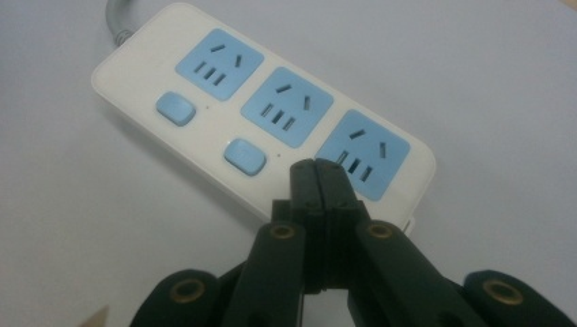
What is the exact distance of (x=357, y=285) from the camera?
72 millimetres

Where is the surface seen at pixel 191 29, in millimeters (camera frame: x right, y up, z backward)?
(-52, 72, -157)

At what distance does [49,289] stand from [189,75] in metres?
0.123

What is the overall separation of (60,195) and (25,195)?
1.8 cm

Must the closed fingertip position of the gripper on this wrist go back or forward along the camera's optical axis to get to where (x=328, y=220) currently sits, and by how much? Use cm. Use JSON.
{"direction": "back", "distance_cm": 3.3}

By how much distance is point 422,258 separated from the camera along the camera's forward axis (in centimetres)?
6.2

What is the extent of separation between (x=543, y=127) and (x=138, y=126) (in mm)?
226

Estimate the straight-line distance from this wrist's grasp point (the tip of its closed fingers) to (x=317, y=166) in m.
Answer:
0.008

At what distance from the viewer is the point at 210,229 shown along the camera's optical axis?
15.0 cm

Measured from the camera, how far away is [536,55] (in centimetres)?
19.1

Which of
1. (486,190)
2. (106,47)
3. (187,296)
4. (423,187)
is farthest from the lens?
(106,47)

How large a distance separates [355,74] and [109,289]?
178 millimetres

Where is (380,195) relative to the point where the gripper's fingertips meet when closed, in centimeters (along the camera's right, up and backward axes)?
(3.1, -0.7, -1.6)

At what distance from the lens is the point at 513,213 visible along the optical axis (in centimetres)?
15.7

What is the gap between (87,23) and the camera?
194 mm

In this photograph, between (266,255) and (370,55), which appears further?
(370,55)

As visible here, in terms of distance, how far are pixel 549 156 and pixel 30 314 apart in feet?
0.919

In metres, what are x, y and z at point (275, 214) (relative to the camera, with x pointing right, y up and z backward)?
(-0.004, -0.015, -0.085)

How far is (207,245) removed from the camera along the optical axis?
5.83 inches

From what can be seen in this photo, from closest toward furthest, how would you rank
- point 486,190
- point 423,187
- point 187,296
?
point 187,296, point 423,187, point 486,190

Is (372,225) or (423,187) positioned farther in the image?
(423,187)

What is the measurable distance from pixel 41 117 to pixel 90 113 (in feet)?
0.091

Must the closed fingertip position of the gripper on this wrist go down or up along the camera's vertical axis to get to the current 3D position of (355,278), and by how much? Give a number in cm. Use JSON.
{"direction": "down", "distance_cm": 2.2}

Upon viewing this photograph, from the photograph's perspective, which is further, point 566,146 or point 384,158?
point 566,146

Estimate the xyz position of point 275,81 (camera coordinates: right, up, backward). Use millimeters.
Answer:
(-6, 41, -147)

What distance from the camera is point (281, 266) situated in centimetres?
6.0

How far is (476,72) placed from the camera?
7.32 inches
